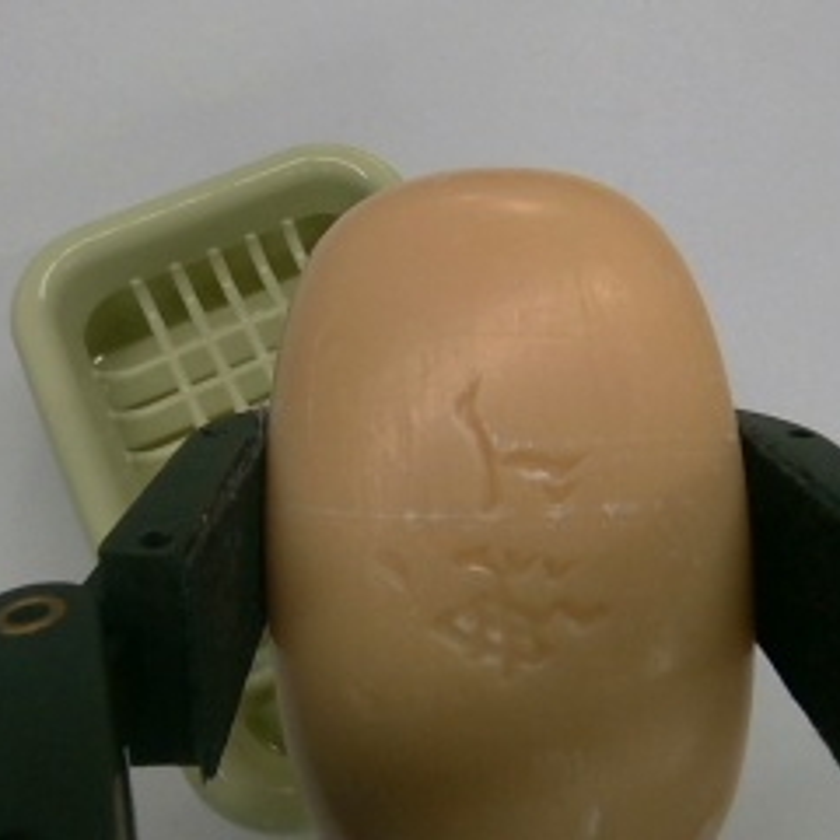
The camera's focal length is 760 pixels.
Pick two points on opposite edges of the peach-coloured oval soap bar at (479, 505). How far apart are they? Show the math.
Real span: about 5.1 cm
Edges: (271, 505), (743, 505)
Span in pixels = 743 - 271 = 472 px
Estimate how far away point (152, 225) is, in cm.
15.6
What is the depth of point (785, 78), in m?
0.222
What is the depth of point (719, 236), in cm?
20.2
